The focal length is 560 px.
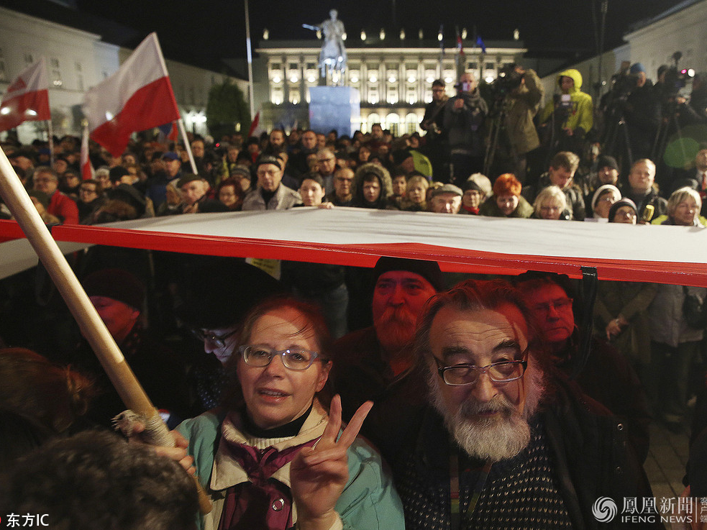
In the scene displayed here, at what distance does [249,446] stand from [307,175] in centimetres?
378

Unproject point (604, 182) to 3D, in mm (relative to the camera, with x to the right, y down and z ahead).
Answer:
(2390, -788, 5316)

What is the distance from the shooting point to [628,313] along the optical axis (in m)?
3.62

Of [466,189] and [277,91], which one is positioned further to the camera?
[277,91]

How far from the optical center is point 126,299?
2.63 metres

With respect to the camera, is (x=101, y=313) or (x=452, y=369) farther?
(x=101, y=313)

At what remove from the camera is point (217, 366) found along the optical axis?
229 cm

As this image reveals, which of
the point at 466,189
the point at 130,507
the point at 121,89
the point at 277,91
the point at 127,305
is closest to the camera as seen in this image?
the point at 130,507

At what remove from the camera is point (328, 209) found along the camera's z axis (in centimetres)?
334

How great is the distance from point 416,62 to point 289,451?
6600 cm

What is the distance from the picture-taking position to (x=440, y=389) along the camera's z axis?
1.73 metres

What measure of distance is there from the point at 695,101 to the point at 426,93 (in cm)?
5977

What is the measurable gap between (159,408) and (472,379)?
141cm

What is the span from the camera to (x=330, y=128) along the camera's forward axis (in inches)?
780

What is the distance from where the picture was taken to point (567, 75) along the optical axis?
711 centimetres

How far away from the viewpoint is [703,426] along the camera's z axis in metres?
2.01

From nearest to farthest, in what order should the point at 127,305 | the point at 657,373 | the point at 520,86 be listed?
the point at 127,305
the point at 657,373
the point at 520,86

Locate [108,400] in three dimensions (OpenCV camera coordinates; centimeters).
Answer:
(-93, 51, 211)

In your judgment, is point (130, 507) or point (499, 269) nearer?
point (130, 507)

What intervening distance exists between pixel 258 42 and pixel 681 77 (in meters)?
59.8

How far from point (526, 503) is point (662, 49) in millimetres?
29681

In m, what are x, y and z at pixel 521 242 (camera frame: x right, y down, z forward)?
(0.70, -0.09, 2.33)

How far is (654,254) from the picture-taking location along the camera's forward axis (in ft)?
6.98
